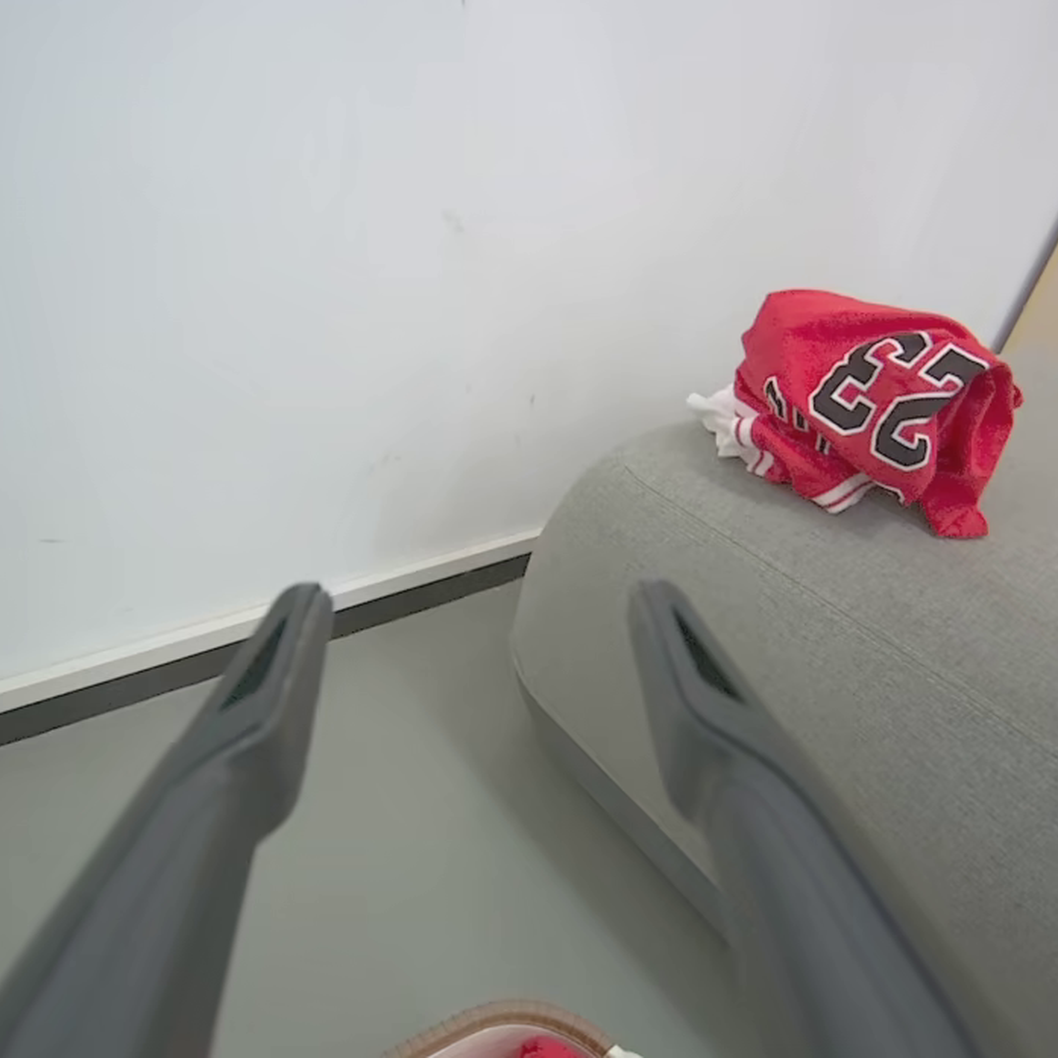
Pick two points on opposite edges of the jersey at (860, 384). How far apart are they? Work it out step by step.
True size: about 13.3 cm
Endpoints: (833, 512), (877, 304)
Size in the image = sqrt((877 - 833)^2 + (512 - 304)^2) = 213 px
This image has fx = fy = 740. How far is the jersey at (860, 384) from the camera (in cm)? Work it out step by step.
Depth = focal length * true size / size in the image = 740 * 13.3 / 213 = 46.2 cm
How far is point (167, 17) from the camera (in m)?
0.439
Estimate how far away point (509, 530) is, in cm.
89.7
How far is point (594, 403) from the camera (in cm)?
86.2
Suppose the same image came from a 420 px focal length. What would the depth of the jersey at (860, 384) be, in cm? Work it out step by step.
Depth = focal length * true size / size in the image = 420 * 13.3 / 213 = 26.2 cm
